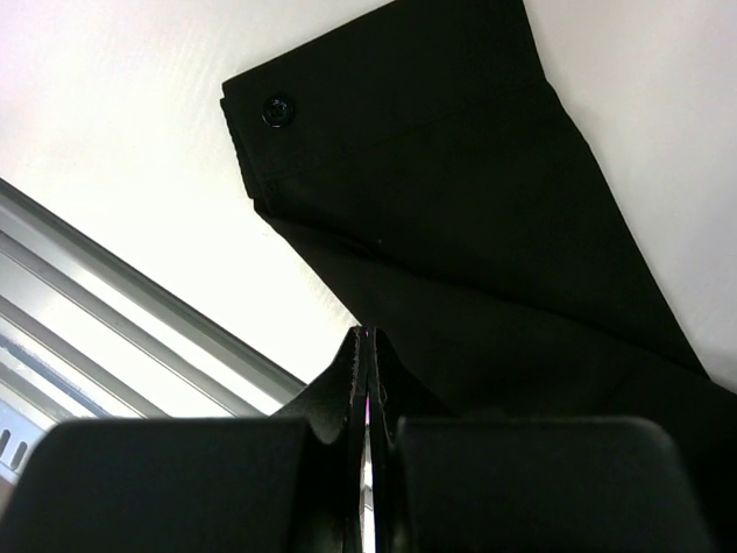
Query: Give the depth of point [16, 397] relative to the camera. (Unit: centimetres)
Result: 23.1 cm
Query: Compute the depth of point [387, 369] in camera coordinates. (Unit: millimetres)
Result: 105 mm
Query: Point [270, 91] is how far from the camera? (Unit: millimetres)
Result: 179 mm
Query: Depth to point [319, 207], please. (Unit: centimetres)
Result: 18.0 cm
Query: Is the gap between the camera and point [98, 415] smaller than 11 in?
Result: yep
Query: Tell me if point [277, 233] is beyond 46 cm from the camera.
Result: nope
